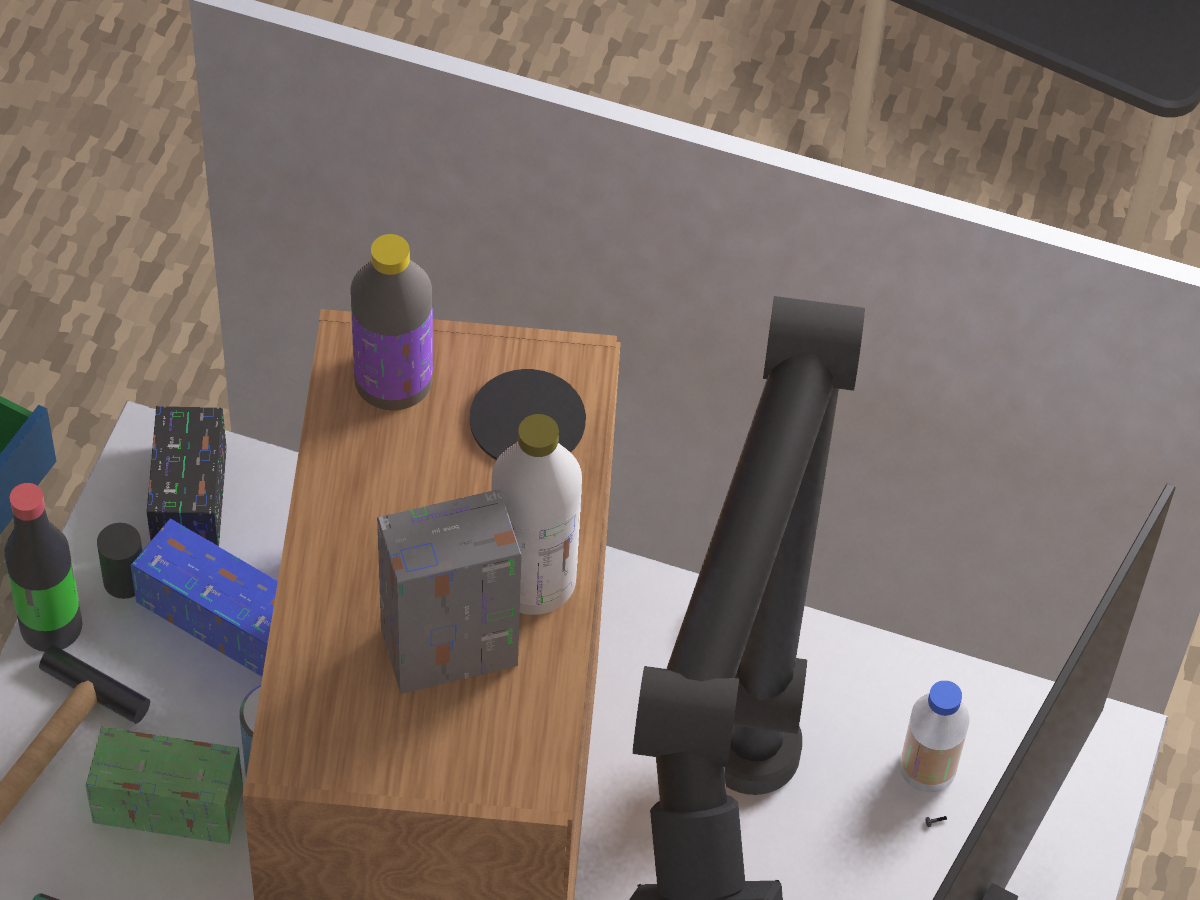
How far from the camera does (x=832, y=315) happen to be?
2.778m

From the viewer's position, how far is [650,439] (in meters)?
3.672

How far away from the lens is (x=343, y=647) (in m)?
2.689

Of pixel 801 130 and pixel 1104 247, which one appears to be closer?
pixel 1104 247

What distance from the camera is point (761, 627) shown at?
10.019 ft

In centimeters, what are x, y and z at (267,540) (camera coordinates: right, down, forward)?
(-32.7, 8.9, 337.8)

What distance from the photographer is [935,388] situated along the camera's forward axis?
11.250ft

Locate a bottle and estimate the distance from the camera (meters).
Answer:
(542,512), 2.588 meters

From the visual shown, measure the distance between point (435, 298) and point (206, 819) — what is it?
0.685 m

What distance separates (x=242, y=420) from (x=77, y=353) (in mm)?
506

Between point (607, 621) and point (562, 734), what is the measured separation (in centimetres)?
69.0

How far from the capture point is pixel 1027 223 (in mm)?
3199

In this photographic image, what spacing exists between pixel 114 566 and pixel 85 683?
4.59 inches

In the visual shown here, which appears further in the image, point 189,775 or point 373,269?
point 189,775

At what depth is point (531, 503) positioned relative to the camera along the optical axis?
2583 mm

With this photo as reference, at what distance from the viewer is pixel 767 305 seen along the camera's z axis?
11.182 ft

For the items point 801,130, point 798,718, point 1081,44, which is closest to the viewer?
point 798,718

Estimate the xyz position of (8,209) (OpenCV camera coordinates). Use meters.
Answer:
(-0.769, -0.312, 4.464)
